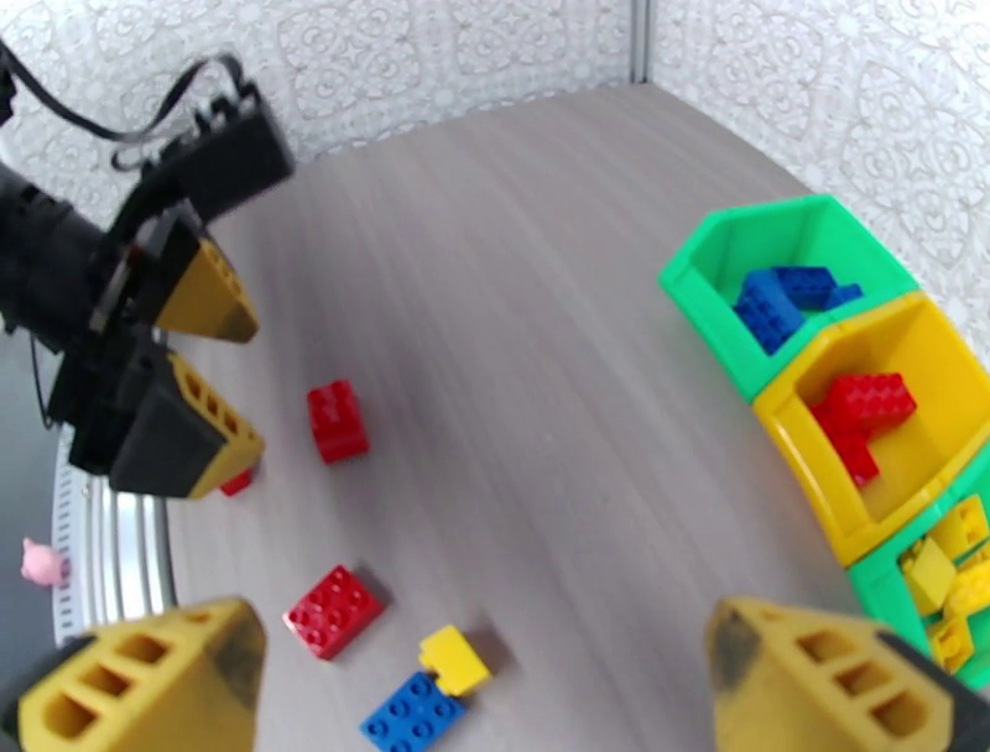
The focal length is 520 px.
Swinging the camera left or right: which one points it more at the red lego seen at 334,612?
left
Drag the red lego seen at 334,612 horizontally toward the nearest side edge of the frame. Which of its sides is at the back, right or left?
right
